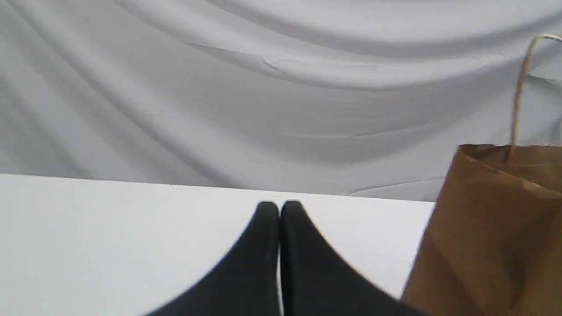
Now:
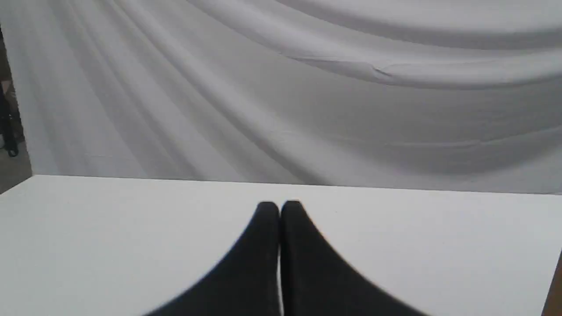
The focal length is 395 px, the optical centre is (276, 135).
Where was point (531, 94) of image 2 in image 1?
[402, 96]
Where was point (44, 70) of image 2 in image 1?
out of view
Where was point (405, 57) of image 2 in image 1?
[296, 53]
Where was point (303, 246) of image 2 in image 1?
on the gripper
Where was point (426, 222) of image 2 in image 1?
hidden
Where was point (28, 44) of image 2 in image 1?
out of view
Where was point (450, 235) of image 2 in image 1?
hidden
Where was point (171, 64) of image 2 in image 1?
[39, 37]
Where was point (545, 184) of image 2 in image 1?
[407, 175]
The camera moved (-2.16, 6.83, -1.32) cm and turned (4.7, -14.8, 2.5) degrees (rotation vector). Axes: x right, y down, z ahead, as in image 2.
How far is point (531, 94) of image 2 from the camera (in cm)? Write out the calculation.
Match in image 1: (402, 96)
Lens distortion: small
With the camera's turn undone = (402, 96) rotated by (-4.7, 14.8, -2.5) degrees = (525, 117)
Parallax in y = 117 - 94 = 23 px
Pixels from centre = 117 - 135 = -18 px
Depth = (focal length * move down - pixels from centre * move ahead) / parallax = (395 * 6.83 - (-18) * (-1.32)) / 23 = (2697.85 - 23.76) / 23 = 2674.09 / 23 = 116.3 cm
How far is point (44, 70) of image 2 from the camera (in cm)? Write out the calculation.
Match in image 1: out of view, so can't triangulate
Depth ~ 112.6 cm
